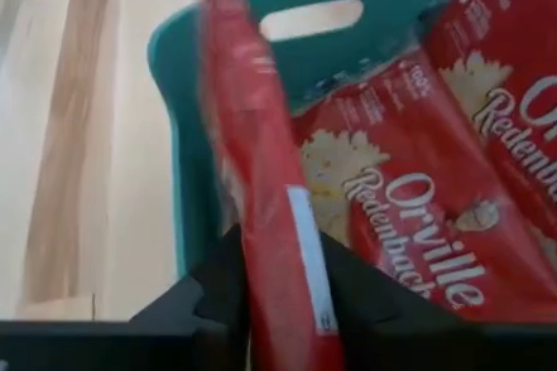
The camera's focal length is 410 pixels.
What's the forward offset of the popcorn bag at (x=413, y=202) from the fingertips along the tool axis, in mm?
~32mm
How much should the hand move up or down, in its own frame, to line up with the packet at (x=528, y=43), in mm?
Up 48mm
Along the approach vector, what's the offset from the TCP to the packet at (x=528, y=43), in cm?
~4.3cm
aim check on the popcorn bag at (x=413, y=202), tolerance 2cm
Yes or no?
No
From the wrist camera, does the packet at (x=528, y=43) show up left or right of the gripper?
Right
